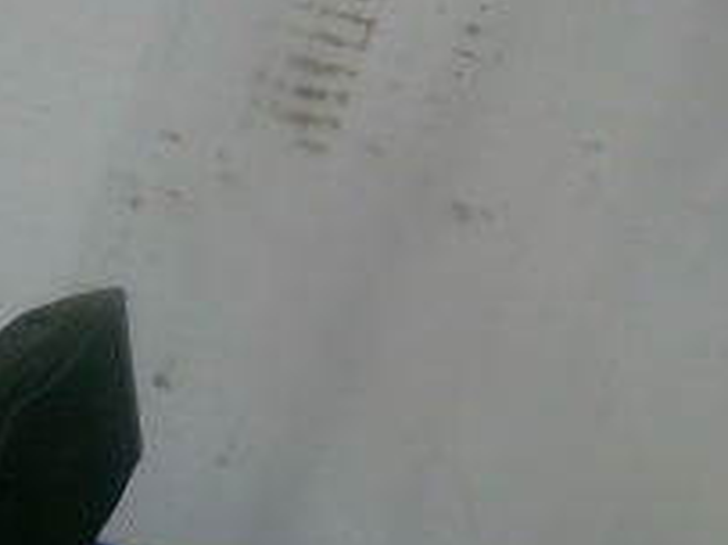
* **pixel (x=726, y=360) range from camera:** 31.4 cm
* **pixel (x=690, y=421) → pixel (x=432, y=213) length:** 13.6 cm
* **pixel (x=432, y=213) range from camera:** 32.1 cm
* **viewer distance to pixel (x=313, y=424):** 32.6 cm
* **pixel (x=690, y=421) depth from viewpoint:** 31.5 cm
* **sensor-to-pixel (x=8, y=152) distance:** 33.5 cm
